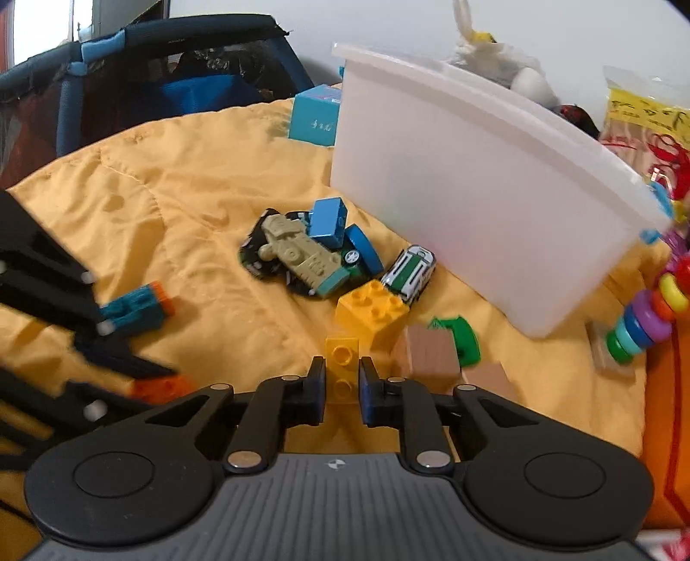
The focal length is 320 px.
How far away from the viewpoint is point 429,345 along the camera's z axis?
0.167 m

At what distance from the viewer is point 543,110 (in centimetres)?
24.2

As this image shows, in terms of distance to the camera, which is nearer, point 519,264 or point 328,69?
point 519,264

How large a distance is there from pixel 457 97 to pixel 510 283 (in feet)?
0.436

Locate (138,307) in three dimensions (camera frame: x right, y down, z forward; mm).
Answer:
(-118, 10, 159)

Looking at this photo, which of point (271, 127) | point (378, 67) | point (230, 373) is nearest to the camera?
point (230, 373)

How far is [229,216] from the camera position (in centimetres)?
24.4

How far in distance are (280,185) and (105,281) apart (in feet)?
0.571

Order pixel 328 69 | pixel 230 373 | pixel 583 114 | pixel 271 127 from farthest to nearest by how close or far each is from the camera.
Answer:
pixel 328 69
pixel 583 114
pixel 271 127
pixel 230 373

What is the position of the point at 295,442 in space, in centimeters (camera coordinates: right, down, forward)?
(-2.3, 7.4, 14.4)

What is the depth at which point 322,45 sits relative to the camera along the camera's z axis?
834 millimetres

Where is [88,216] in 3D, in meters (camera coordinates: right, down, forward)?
(-0.219, -0.064, 0.208)

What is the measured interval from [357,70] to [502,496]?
258 mm

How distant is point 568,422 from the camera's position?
0.165 m

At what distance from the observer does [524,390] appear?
0.601 feet

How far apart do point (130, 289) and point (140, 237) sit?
45 mm

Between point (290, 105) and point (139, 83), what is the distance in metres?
0.422

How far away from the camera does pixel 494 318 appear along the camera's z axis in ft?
0.734

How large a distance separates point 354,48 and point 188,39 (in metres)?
0.462

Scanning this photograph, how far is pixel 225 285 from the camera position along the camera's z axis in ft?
0.660

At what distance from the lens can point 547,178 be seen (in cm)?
15.3

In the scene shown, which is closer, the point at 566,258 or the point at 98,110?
the point at 566,258
